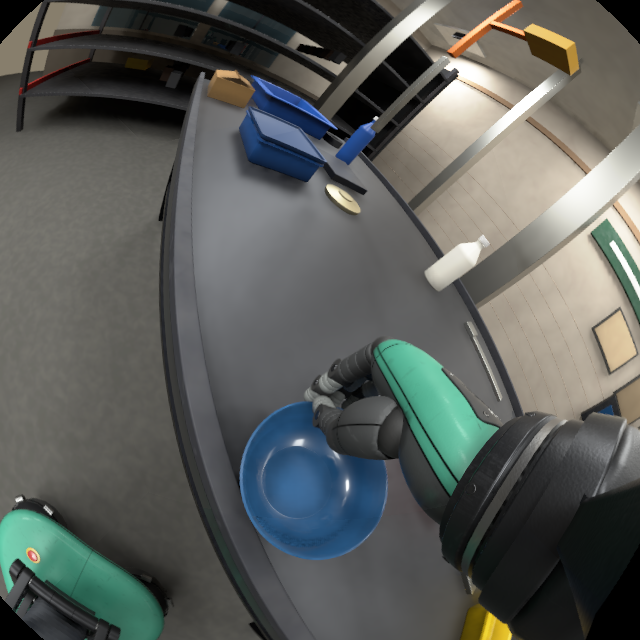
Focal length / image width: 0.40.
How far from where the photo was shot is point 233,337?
0.24 metres

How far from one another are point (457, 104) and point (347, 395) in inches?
191.70

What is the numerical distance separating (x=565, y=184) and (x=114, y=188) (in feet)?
14.69

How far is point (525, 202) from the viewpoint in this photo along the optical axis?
2.24m

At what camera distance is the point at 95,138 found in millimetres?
1137

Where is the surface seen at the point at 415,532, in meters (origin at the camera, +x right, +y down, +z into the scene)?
(0.119, 0.266, 0.224)

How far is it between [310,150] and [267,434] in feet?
1.93

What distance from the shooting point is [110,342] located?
2.620 ft

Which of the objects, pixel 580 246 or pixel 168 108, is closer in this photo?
pixel 580 246

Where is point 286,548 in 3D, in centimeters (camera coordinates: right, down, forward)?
(-2.1, 14.4, 11.4)

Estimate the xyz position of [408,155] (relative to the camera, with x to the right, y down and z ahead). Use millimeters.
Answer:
(1495, -2779, 3502)

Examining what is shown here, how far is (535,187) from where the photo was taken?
2.09 meters

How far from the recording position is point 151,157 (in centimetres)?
143.8

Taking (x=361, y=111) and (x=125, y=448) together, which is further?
(x=361, y=111)

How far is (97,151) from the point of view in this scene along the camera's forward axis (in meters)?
1.11

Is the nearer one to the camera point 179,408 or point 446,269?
point 179,408

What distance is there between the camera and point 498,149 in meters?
2.37

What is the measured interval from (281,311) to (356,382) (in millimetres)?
135

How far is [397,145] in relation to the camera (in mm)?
3640

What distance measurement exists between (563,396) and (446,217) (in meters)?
2.87

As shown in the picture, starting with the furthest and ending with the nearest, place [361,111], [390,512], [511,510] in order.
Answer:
[361,111] > [390,512] > [511,510]

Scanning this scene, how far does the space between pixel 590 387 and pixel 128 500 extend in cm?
394.0

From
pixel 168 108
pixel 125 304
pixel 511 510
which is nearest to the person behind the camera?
pixel 511 510
